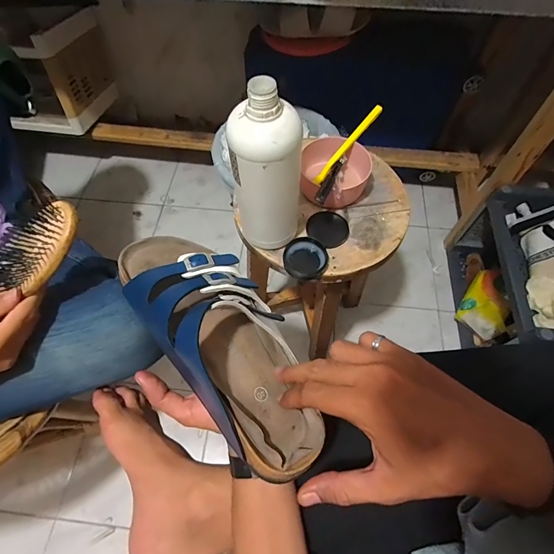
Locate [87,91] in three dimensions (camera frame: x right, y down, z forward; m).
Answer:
(-0.593, -0.581, 1.077)

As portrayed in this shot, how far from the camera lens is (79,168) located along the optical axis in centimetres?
127.2

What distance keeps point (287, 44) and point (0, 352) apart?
0.936 metres

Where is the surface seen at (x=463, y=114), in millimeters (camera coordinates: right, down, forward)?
(659, -577, 1220)

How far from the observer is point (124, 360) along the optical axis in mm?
399

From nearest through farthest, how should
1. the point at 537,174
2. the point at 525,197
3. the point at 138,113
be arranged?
the point at 525,197 < the point at 537,174 < the point at 138,113

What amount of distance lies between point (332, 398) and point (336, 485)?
6.0cm

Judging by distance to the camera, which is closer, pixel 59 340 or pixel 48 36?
pixel 59 340

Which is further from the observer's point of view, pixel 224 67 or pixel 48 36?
pixel 224 67

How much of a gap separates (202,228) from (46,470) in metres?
0.746

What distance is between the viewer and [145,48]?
3.864ft

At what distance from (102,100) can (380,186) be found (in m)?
1.046

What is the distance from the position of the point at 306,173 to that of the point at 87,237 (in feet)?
3.006

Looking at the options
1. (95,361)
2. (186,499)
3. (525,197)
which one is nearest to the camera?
(186,499)

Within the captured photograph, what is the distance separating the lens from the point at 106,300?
1.298 feet

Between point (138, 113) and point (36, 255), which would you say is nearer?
point (36, 255)

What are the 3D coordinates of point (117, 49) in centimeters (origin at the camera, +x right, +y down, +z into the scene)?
(-54.0, -76.8, 116.3)

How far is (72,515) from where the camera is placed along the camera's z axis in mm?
774

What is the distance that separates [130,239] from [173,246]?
0.880 metres

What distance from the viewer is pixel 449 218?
1.132 m

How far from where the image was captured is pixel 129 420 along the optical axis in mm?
412

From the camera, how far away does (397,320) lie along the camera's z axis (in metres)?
0.981

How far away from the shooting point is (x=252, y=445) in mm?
274
